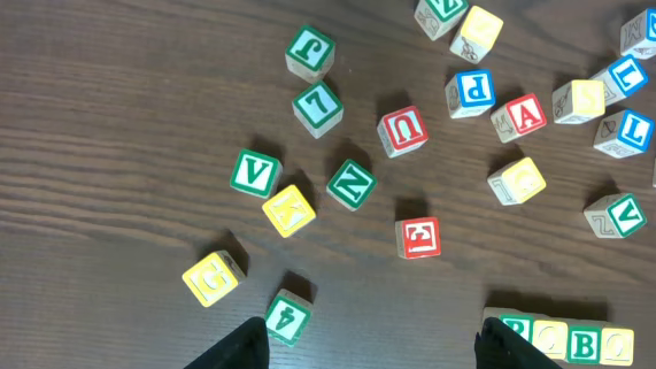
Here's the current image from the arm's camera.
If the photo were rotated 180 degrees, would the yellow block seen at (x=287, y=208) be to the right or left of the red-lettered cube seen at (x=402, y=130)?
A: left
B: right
B
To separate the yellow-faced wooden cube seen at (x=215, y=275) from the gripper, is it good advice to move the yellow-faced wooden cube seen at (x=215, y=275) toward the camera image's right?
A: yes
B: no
B
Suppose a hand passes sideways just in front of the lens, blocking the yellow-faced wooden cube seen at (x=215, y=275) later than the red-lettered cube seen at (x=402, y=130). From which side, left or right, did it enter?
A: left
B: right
B
